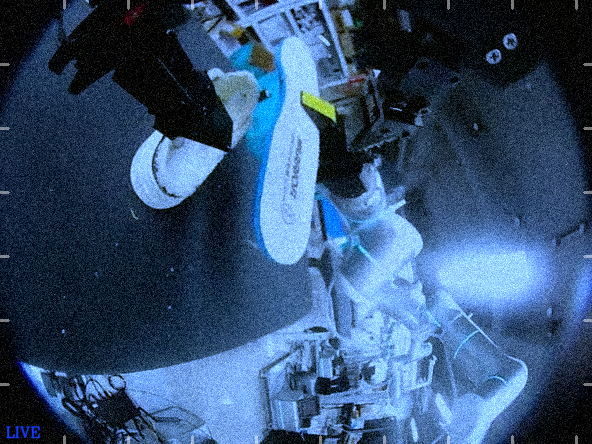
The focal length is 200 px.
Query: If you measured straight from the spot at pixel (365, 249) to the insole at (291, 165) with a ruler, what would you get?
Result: 10.2 inches
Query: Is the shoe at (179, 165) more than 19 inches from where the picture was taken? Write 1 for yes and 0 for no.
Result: 0
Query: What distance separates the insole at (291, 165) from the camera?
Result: 5.0 inches
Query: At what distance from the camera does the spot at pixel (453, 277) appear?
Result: 84.2 inches
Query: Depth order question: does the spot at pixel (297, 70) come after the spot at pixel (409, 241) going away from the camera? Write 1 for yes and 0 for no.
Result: 0
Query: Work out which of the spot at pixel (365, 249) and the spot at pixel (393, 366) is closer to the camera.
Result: the spot at pixel (365, 249)
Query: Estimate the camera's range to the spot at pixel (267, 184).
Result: 3.9 inches
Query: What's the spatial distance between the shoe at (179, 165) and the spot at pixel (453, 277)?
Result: 136.0 inches
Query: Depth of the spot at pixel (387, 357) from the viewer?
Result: 51.5 inches
